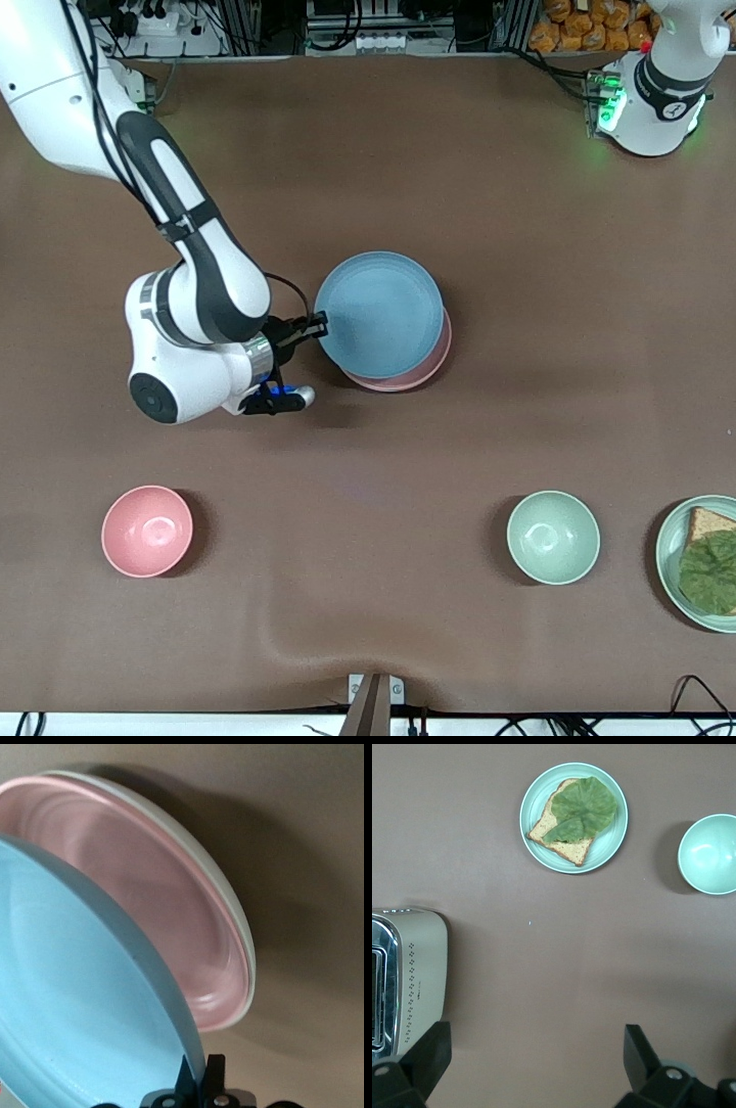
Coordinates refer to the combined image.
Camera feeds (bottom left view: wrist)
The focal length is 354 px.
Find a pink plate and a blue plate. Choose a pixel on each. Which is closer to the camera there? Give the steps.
Pink plate: at (145, 896), depth ≈ 22.5 cm
Blue plate: at (53, 988), depth ≈ 20.0 cm
Depths: 20.0 < 22.5
Answer: blue plate
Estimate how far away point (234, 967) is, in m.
0.216
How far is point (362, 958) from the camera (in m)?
0.187
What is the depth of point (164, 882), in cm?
20.7
